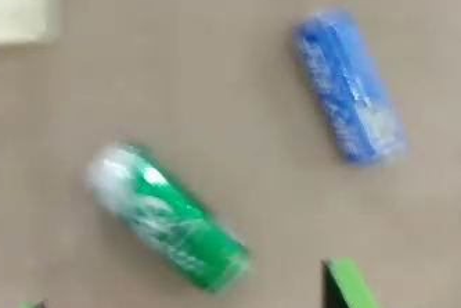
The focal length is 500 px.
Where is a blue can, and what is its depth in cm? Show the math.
Position in the image: (339, 67)
Endpoints: (317, 15), (380, 160)
Apparent span = sqrt((380 - 317)^2 + (160 - 15)^2) = 158 px
Real span: about 13.3 cm
Depth = focal length * real span / apparent span = 500 * 13.3 / 158 = 42.1 cm
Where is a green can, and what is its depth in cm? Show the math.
Position in the image: (126, 179)
Endpoints: (144, 241), (190, 193)
Apparent span = sqrt((190 - 144)^2 + (241 - 193)^2) = 66 px
Real span: about 4.8 cm
Depth = focal length * real span / apparent span = 500 * 4.8 / 66 = 36.4 cm
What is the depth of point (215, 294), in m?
0.420
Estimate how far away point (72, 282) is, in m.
0.402
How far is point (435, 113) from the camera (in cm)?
47.1
